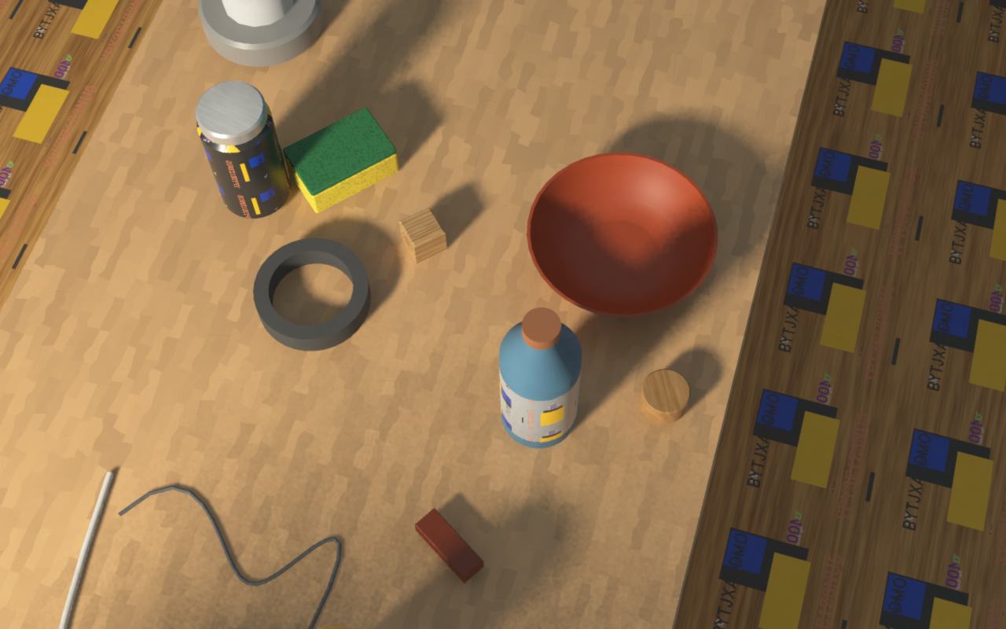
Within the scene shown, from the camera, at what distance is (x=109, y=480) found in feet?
3.821

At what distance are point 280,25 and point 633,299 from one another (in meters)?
0.447

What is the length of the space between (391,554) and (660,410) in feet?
0.847

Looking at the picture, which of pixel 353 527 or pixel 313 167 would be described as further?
pixel 313 167

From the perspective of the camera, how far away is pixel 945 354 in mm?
1885

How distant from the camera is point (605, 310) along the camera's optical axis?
120.8cm

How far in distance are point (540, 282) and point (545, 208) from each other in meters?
0.068

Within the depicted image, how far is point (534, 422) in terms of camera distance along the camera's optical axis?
1128 mm

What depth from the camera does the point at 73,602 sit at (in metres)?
1.122

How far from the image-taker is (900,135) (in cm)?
205.0

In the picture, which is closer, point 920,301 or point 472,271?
point 472,271

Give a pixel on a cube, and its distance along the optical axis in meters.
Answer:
(423,235), 1.240 meters

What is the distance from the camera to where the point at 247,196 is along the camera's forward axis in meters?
1.245

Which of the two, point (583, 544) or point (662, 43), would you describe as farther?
point (662, 43)

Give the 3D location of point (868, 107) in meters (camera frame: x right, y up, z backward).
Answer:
(0.555, 0.314, -2.074)

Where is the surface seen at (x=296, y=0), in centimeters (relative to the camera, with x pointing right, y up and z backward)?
(-20.5, 31.3, -136.1)

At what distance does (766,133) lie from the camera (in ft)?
4.345

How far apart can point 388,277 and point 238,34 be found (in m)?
0.298
